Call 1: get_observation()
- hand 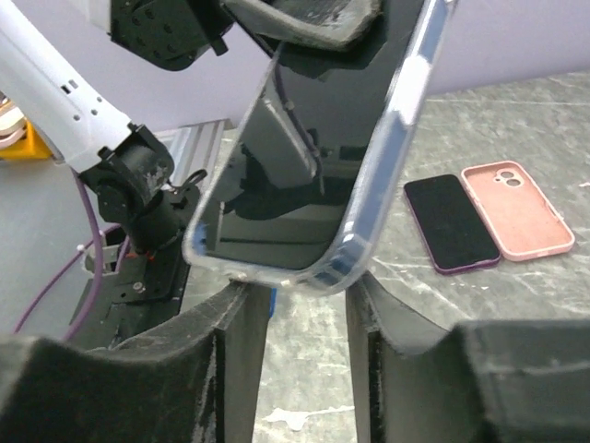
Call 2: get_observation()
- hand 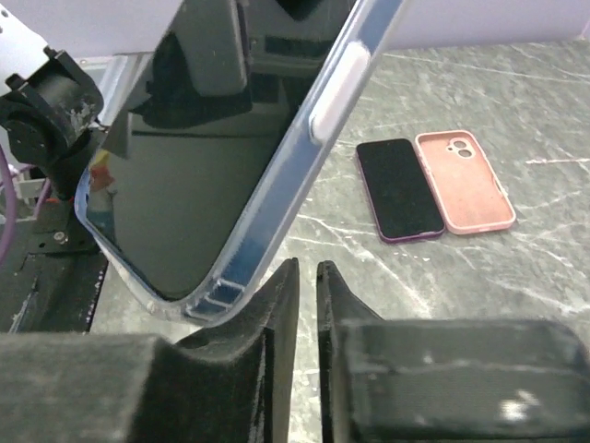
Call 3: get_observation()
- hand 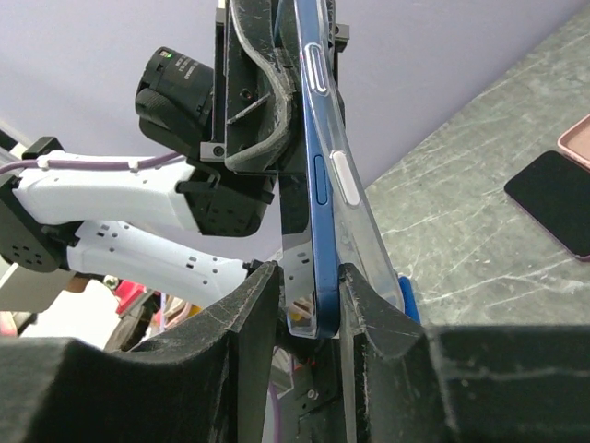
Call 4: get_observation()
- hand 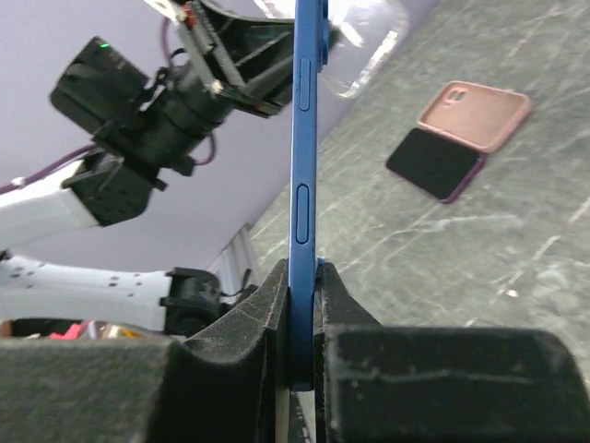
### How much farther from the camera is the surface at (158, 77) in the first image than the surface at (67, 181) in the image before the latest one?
302 mm.

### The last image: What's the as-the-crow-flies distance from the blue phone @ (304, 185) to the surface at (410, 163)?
Approx. 432 mm.

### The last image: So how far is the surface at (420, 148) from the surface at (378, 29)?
Approx. 266 mm.

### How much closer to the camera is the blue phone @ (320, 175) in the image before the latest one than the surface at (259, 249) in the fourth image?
625 mm.

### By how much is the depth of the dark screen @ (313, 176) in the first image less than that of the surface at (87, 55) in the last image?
232 mm.

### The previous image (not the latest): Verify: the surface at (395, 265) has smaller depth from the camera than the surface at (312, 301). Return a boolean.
False

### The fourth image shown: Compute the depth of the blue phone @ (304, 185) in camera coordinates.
Approx. 119 mm.

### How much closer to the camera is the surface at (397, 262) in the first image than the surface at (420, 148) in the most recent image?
85 mm.

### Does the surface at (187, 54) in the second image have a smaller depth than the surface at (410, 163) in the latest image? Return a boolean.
True

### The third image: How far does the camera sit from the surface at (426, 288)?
Approx. 473 mm.

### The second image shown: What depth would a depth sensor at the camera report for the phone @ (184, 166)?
Approx. 89 mm.

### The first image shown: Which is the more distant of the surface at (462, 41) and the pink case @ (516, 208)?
The surface at (462, 41).

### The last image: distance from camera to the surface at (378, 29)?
Approx. 278 mm.

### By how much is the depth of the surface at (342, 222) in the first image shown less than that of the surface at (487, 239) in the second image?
317 mm.

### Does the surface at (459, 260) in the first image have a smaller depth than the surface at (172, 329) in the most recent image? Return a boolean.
True

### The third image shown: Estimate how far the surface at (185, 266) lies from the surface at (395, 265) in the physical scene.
Approx. 273 mm.

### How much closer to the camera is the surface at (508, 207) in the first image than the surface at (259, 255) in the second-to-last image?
401 mm.

